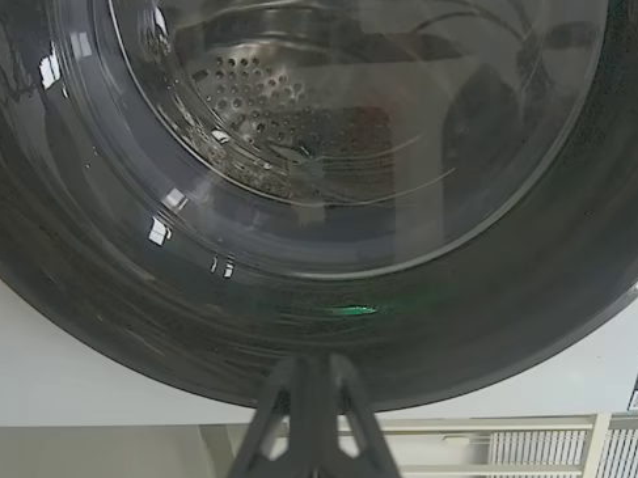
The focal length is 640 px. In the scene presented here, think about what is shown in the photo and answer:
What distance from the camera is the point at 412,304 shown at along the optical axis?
1.334 ft

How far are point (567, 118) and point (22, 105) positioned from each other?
0.988 feet

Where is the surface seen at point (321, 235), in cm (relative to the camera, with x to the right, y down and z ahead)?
(0.3, -0.1, 42.3)

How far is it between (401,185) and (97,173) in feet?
0.615

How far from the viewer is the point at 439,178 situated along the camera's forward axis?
0.393 m

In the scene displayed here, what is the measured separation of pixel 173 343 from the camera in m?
0.415

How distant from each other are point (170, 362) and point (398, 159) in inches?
7.79

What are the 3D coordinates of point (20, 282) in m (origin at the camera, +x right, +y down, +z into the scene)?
(-0.183, 0.027, 0.389)

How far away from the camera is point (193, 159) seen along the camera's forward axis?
0.414 m

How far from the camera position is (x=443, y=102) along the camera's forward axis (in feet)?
1.239

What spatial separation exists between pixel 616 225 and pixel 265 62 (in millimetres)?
224

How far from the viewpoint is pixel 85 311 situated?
40.1cm

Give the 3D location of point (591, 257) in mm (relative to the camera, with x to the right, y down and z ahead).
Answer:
(158, 11, 370)

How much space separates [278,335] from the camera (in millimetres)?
417

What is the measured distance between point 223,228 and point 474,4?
20.6 centimetres

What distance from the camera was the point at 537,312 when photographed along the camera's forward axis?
388mm

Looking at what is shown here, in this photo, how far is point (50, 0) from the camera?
14.06 inches

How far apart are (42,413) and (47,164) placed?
235mm
